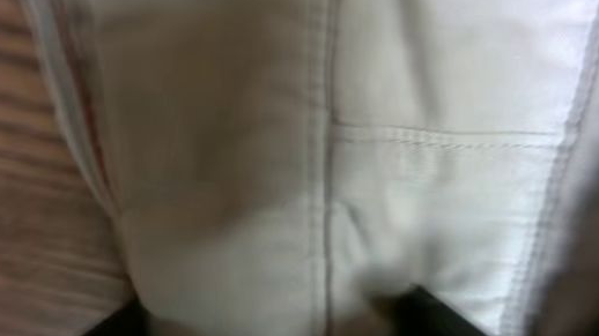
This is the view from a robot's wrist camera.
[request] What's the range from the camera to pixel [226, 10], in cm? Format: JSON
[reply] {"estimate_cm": 7.7}
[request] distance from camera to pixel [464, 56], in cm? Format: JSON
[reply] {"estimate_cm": 8.2}
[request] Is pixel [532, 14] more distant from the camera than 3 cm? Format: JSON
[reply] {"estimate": true}
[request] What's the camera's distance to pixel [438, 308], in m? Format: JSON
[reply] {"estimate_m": 0.078}
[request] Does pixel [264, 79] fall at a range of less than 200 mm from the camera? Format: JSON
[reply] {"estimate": true}
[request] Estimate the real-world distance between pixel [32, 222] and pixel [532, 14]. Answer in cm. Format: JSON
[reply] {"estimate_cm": 12.4}
